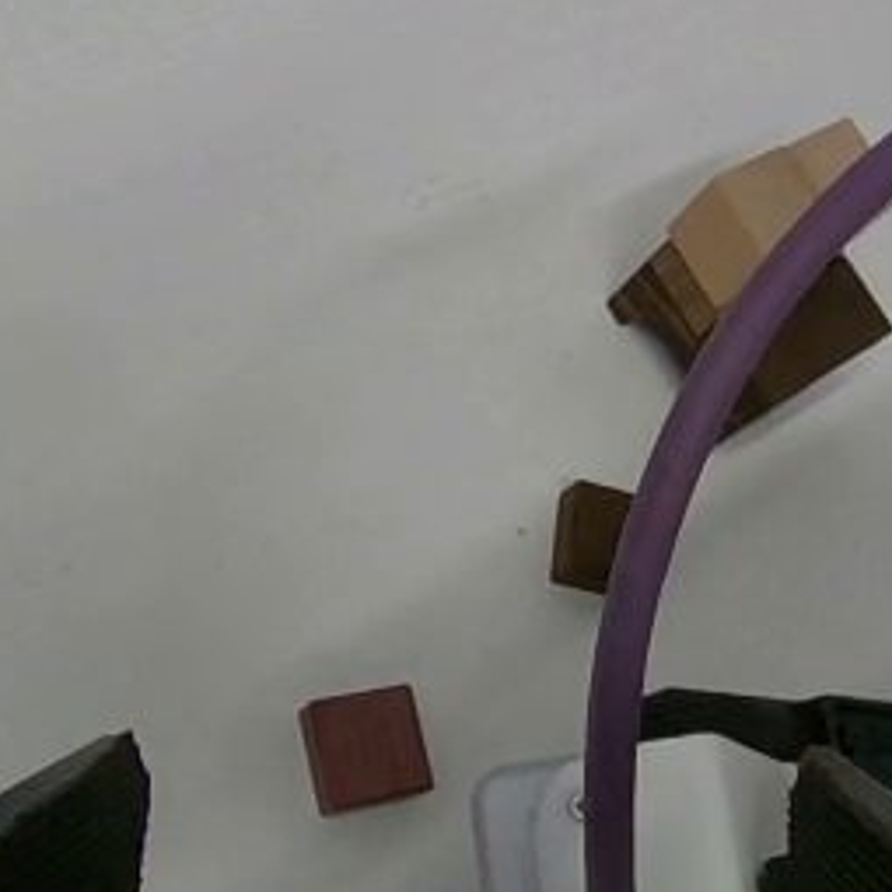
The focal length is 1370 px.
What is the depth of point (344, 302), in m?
0.412
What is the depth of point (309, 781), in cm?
36.9
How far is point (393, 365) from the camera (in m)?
0.413
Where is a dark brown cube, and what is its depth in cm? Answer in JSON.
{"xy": [365, 736], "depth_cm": 36.5}
